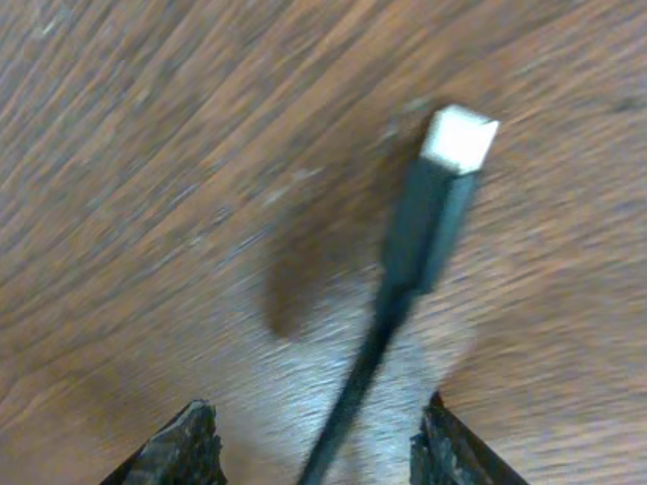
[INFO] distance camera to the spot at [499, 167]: 0.08 m.
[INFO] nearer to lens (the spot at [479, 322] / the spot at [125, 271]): The spot at [479, 322].
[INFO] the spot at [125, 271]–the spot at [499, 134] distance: 0.09 m.
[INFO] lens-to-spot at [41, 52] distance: 0.10 m.
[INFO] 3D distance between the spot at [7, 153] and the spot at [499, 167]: 0.11 m.
